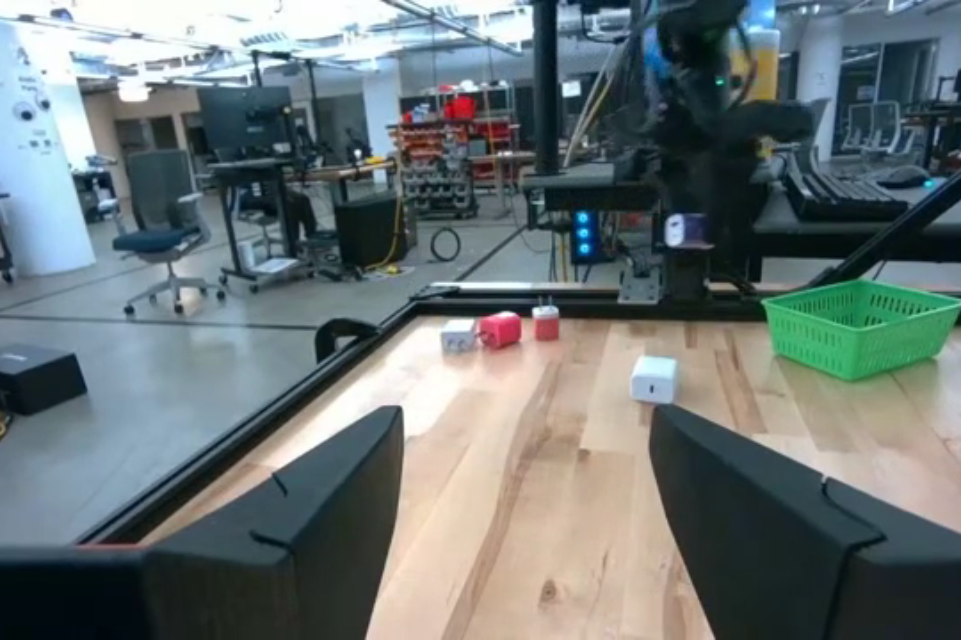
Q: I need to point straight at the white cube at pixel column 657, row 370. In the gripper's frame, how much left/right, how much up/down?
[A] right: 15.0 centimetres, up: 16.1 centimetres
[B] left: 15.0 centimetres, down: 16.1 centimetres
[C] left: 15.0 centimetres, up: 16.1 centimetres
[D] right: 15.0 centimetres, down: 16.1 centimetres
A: D
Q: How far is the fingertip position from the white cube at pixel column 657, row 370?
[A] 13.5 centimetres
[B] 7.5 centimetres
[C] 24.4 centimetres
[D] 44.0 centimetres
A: D
